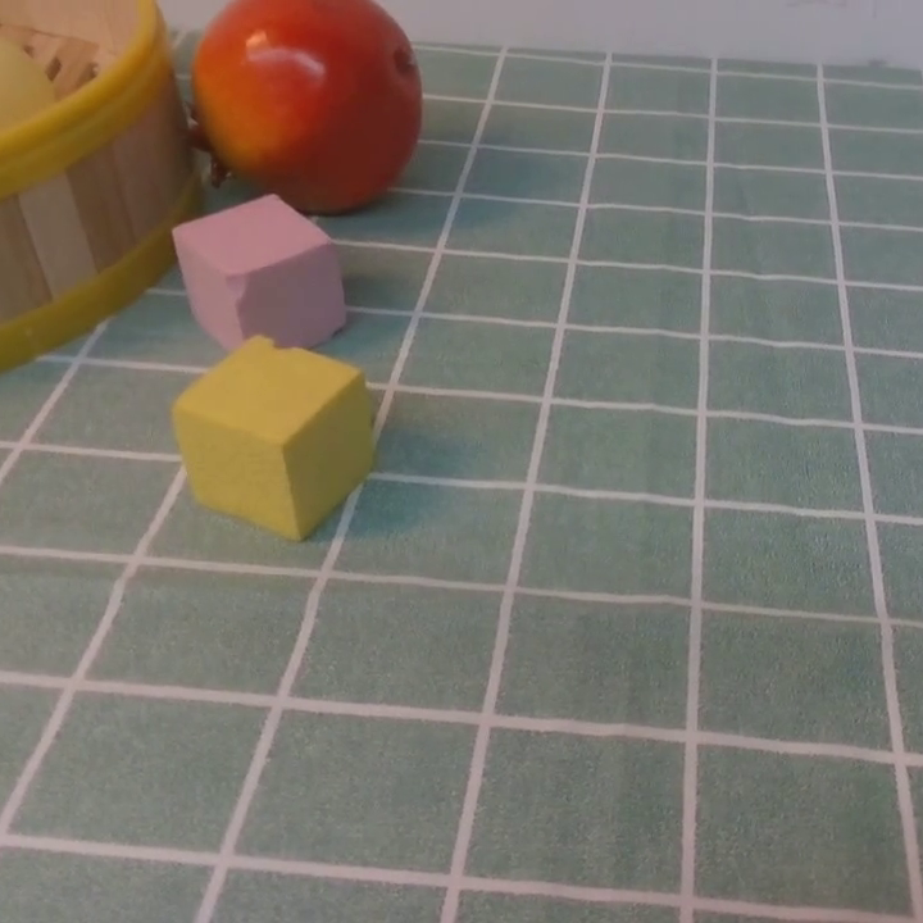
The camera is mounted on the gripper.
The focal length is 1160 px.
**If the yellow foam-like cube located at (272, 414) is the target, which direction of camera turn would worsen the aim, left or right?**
right

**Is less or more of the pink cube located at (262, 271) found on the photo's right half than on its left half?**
less

